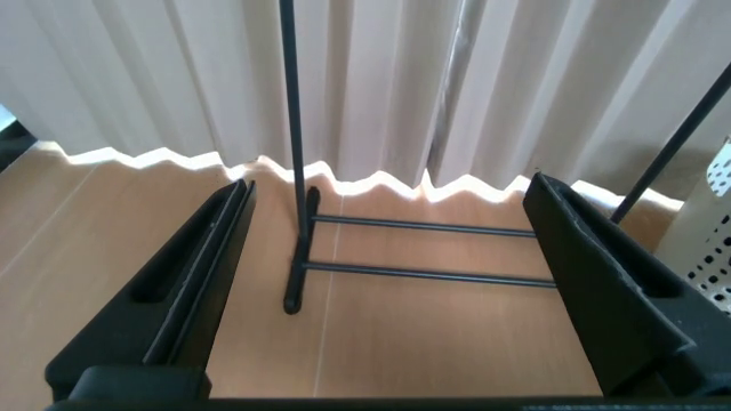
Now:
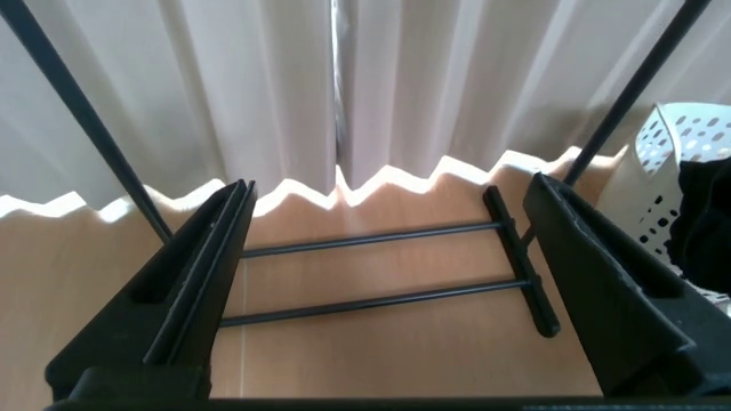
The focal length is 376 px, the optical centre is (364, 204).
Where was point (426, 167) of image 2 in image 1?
[503, 180]
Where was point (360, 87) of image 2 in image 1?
[464, 95]
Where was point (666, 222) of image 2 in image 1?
[729, 242]
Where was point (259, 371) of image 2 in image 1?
[341, 309]
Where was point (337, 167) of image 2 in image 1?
[425, 168]
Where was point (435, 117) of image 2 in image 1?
[521, 131]
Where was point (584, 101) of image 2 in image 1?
[660, 140]
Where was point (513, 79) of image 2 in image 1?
[594, 108]
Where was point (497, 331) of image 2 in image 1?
[552, 323]
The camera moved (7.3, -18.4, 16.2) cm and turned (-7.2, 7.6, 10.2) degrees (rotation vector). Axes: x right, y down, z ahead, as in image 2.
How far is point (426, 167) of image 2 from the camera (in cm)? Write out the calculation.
In image 1: (503, 180)
Lens distortion: small
Without the rotation = (503, 180) rotated by (7.2, -7.6, -10.2) degrees = (441, 114)
Shift in y = 114 - 167 = -53 px
Pixels from centre = 114 - 204 = -90 px
Depth = (focal length × move down - pixels from centre × move ahead) / shift = (376 × (-18.4) - (-90) × 16.2) / (-53) = (-6918.4 - (-1458)) / (-53) = -5460.4 / (-53) = 103.0 cm
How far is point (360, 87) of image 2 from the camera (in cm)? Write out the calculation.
In image 1: (464, 95)
Lens distortion: small
Without the rotation = (464, 95) rotated by (7.2, -7.6, -10.2) degrees = (390, 33)
Shift in y = 33 - 87 = -54 px
Pixels from centre = 33 - 204 = -171 px
Depth = (focal length × move down - pixels from centre × move ahead) / shift = (376 × (-18.4) - (-171) × 16.2) / (-54) = (-6918.4 - (-2770.2)) / (-54) = -4148.2 / (-54) = 76.8 cm
